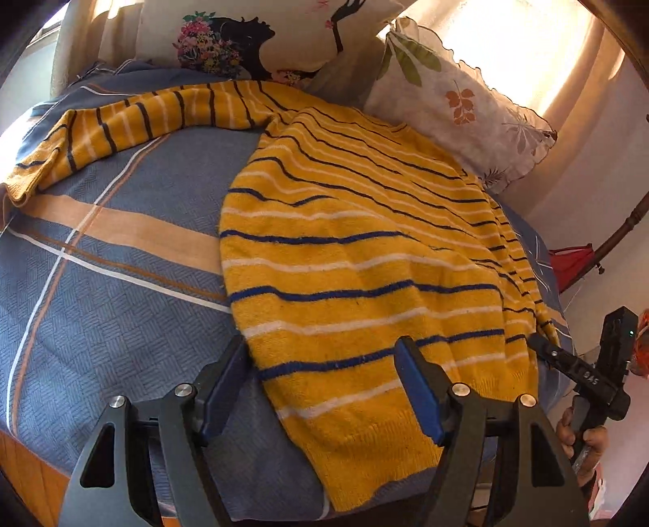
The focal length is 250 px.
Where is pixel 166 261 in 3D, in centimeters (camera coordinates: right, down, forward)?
(-8.7, -0.6, 12.0)

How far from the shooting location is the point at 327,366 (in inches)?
4.52

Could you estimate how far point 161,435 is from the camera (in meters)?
0.048

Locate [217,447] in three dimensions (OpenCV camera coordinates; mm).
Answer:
(-44, 72, 78)

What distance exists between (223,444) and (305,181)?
19.0cm

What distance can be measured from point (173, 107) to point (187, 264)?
0.583ft

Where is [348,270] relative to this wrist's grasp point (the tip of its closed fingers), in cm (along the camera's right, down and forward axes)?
(1.6, -3.5, 2.2)

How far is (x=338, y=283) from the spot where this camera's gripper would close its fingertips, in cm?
3.3

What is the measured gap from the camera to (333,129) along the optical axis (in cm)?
28.1

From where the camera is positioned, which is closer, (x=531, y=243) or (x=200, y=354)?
(x=200, y=354)

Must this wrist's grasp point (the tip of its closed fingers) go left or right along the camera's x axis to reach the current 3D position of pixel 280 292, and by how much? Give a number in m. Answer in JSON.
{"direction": "left", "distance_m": 0.022}

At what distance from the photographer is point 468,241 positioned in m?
0.264

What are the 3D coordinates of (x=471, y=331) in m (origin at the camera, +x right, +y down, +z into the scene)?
(0.113, 0.045, 0.162)

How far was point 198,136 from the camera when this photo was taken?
0.195 m

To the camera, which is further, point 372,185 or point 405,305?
point 372,185

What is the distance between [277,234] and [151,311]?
3.38 inches

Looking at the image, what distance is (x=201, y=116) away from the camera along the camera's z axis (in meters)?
0.201

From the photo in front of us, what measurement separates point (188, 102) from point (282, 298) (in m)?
0.224

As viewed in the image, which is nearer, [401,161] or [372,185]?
[372,185]

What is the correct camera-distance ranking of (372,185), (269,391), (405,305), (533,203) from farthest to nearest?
(533,203)
(372,185)
(405,305)
(269,391)

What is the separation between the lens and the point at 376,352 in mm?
128

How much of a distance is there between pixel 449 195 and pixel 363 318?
0.953ft

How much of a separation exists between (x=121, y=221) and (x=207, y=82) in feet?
0.943

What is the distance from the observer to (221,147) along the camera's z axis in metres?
0.196

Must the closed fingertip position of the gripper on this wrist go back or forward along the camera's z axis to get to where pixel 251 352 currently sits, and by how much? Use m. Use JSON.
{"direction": "back", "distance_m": 0.023}

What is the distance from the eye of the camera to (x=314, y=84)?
364 mm

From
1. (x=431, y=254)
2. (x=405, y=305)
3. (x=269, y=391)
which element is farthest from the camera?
(x=431, y=254)
